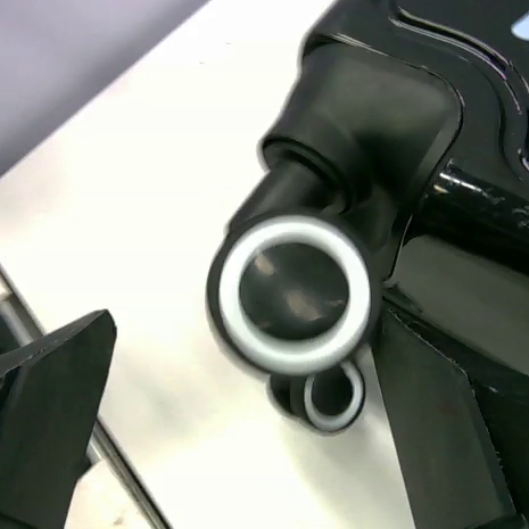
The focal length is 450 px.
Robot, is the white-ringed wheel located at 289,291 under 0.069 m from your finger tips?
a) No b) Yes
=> b
